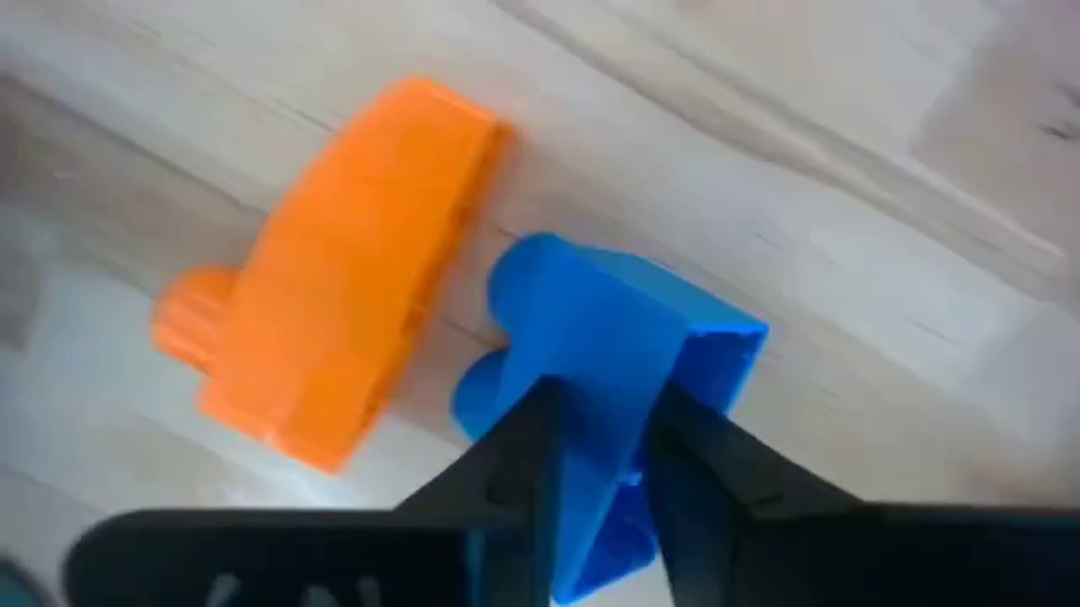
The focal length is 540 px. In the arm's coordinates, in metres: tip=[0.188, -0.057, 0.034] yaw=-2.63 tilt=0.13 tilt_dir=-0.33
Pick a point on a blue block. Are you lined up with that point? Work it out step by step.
Blue block: pixel (628, 344)
Spot straight below the gripper: (600, 398)
Offset right in the image ≈ 0.004 m
Offset up in the image ≈ 0.016 m
Image right, in the arm's axes = (cos(yaw), sin(yaw)) = (cos(-2.63), sin(-2.63)) = (-0.872, -0.490)
Image up, in the arm's axes = (-sin(yaw), cos(yaw)) = (0.490, -0.872)
Move = offset right × image right + offset up × image up = 0.004 × (-0.872, -0.490) + 0.016 × (0.490, -0.872) = (0.004, -0.016) m
New position = tip + move = (0.188, -0.057) + (0.004, -0.016) = (0.192, -0.073) m
Length of the move = √(0.004² + (-0.016)²) = 0.016 m
Lined up (within 0.02 m)? 0.016 < 0.02, so yes
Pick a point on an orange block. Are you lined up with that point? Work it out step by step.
Orange block: pixel (338, 289)
Spot straight below the gripper: (600, 398)
Offset right in the image ≈ -0.056 m
Offset up in the image ≈ 0.020 m
Image right, in the arm's axes = (cos(yaw), sin(yaw)) = (cos(-2.63), sin(-2.63)) = (-0.872, -0.490)
Image up, in the arm's axes = (-sin(yaw), cos(yaw)) = (0.490, -0.872)
Move = offset right × image right + offset up × image up = -0.056 × (-0.872, -0.490) + 0.020 × (0.490, -0.872) = (0.059, 0.010) m
New position = tip + move = (0.188, -0.057) + (0.059, 0.010) = (0.247, -0.047) m
Length of the move = √(0.059² + 0.010²) = 0.060 m
Lined up (within 0.02 m)? 0.060 ≥ 0.02, so no
